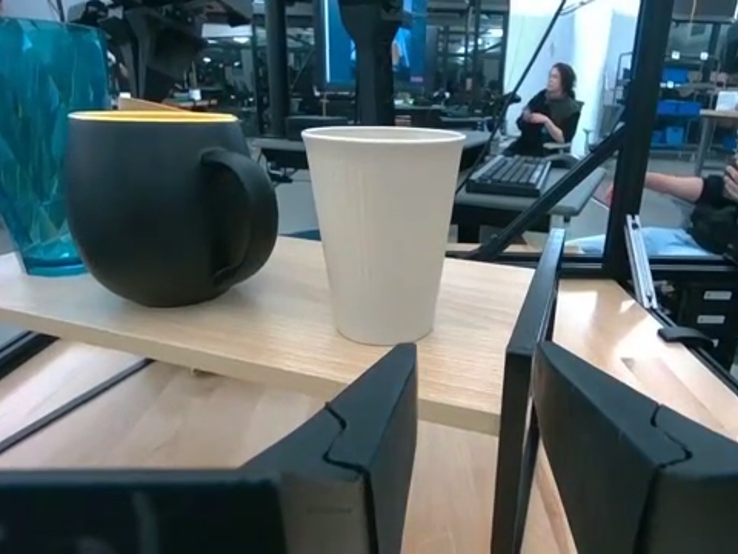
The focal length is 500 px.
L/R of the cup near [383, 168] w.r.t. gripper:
left
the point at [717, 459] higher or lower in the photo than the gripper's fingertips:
lower
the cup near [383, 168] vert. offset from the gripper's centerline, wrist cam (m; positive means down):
-0.027
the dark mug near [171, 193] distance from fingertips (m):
0.211
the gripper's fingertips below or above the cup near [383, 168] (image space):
below
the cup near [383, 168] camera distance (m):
0.219
